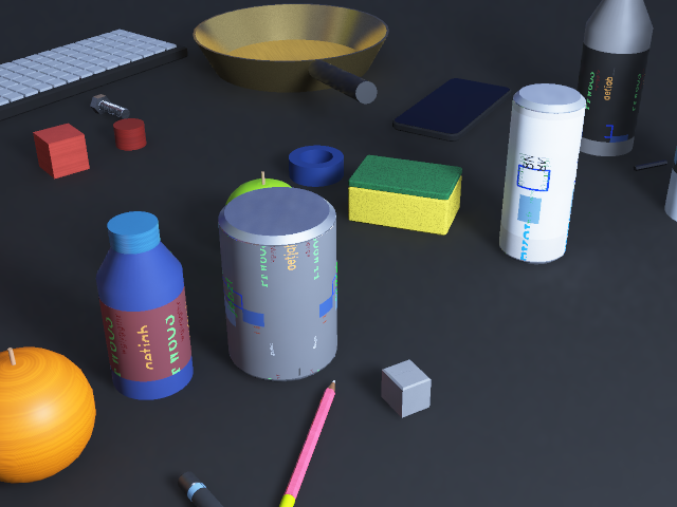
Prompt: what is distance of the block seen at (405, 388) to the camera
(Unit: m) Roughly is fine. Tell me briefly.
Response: The block seen at (405, 388) appears at a camera distance of 0.56 m.

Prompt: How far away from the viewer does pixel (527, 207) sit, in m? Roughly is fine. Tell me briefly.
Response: The distance from the camera to pixel (527, 207) is 0.70 m.

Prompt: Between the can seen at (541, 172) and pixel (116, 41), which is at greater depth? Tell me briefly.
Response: Comparing pixel (116, 41) and the can seen at (541, 172), the more distant object is pixel (116, 41).

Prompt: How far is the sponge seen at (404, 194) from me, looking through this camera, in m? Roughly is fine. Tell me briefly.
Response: The camera is separated from the sponge seen at (404, 194) by 0.76 m.

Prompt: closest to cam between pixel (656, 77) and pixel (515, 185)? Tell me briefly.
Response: In the depth comparison of pixel (656, 77) and pixel (515, 185), the closer one is pixel (515, 185).

